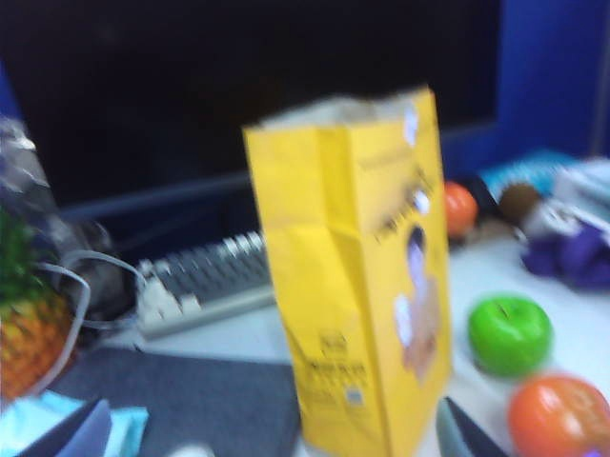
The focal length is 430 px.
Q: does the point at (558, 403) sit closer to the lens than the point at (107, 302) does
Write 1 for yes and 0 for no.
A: 1
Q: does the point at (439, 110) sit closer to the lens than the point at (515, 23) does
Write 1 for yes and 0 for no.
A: 1
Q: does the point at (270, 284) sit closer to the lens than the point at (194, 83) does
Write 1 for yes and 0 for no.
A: 0
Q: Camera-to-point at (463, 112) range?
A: The camera is 0.635 m from the point at (463, 112).
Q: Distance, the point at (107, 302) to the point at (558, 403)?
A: approx 0.530 m
